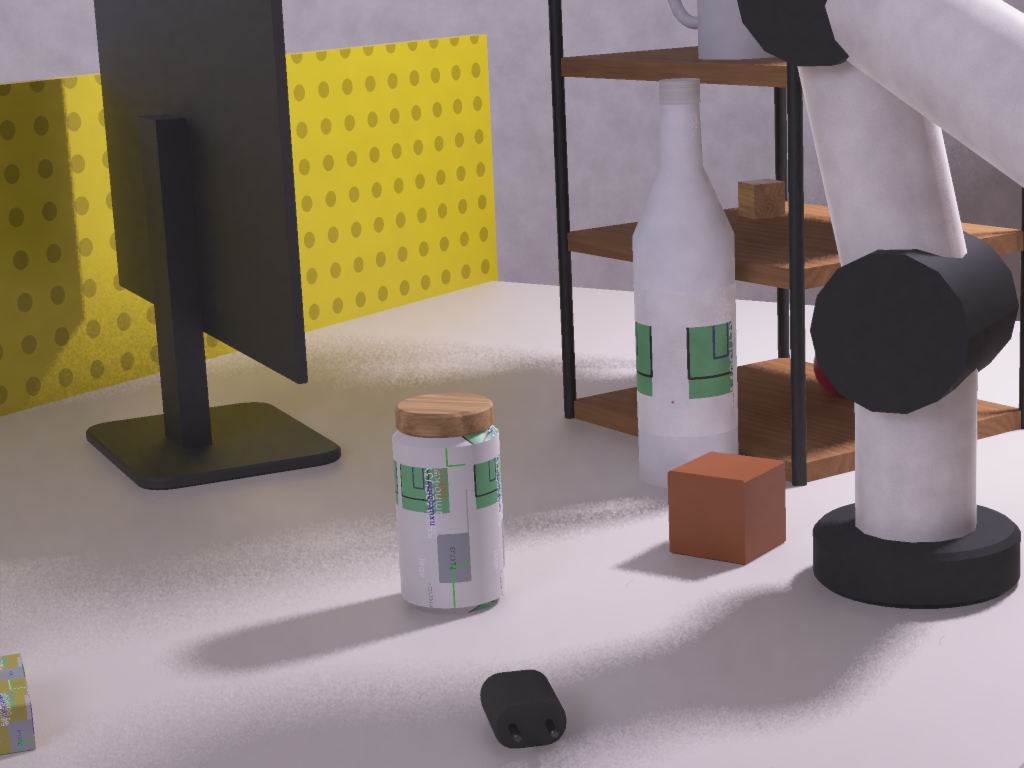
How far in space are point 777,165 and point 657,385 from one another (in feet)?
1.347

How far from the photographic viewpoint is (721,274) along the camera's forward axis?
1.419 metres

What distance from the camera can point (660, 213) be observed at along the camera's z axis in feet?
4.640

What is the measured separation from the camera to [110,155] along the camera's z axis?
1.796 m

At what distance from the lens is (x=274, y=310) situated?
1.402 m

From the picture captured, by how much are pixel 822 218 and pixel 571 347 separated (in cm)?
24.2

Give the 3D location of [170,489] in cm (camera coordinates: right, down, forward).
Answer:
(-26.7, 8.2, 150.8)

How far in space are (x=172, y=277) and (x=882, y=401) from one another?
2.127 ft

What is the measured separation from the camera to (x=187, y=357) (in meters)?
1.578

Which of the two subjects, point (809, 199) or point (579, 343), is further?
point (809, 199)

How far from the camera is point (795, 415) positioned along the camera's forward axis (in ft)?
4.682

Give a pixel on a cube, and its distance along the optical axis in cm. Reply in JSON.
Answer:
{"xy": [727, 507], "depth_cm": 126.0}

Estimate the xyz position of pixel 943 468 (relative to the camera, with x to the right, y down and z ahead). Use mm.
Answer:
(262, 51, 1172)

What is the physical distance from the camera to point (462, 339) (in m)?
2.039

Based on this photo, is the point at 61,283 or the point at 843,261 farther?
the point at 61,283

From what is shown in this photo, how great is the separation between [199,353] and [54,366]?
305 millimetres

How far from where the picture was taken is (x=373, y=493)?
1.471m

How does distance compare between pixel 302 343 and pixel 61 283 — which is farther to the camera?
pixel 61 283
